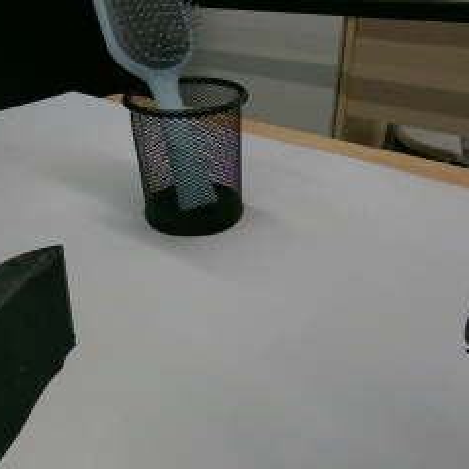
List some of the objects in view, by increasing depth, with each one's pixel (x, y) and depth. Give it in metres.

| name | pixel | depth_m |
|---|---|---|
| black mesh pen holder | [188, 159] | 0.294 |
| light blue hairbrush | [153, 42] | 0.310 |

